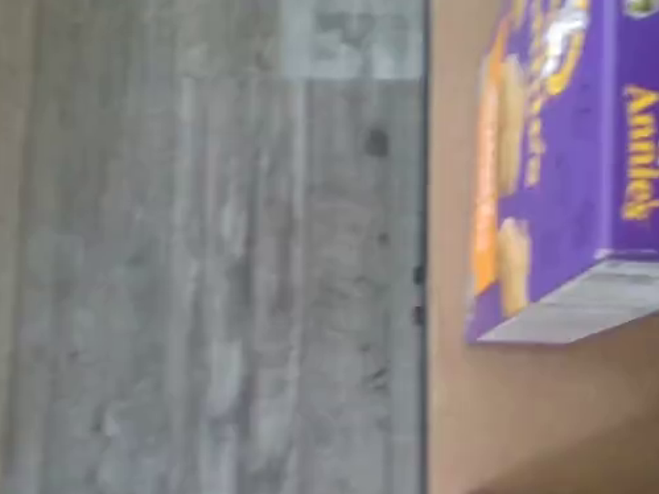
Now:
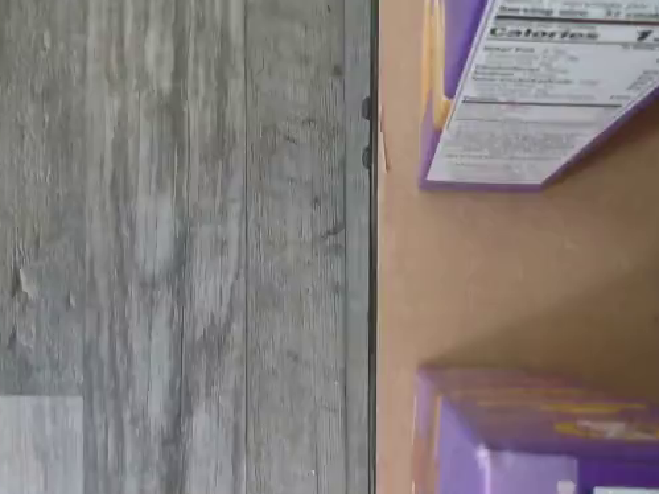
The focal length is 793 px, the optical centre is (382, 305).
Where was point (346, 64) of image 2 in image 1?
[391, 234]
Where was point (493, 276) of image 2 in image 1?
[527, 418]
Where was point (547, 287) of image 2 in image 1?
[572, 427]
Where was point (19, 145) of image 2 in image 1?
[109, 301]
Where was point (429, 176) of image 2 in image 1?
[480, 338]
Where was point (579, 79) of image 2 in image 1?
[630, 297]
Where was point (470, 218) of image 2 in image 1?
[507, 370]
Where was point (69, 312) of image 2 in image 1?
[146, 447]
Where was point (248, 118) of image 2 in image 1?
[307, 279]
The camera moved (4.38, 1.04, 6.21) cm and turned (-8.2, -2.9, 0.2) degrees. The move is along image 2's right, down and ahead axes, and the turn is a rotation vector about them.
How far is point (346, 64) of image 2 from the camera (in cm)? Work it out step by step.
Same point in image 1: (391, 234)
Lens distortion: small
Corrected for the turn = (391, 234) rotated by (8.2, 2.9, -0.2) degrees = (431, 117)
Shift in x = 431 - 346 = 85 px
Pixels from centre = 431 - 382 = 49 px
Depth = (focal length · move right - pixels from centre · move ahead) / shift = (793 · 4.38 - 49 · 6.21) / 85 = (3473.34 - 304.29) / 85 = 3169.05 / 85 = 37.3 cm
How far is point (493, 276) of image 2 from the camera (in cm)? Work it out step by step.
Same point in image 1: (527, 418)
Lens distortion: small
Corrected for the turn = (527, 418) rotated by (8.2, 2.9, -0.2) degrees = (567, 304)
Shift in x = 567 - 493 = 74 px
Pixels from centre = 567 - 382 = 185 px
Depth = (focal length · move right - pixels from centre · move ahead) / shift = (793 · 4.38 - 185 · 6.21) / 74 = (3473.34 - 1148.85) / 74 = 2324.49 / 74 = 31.4 cm
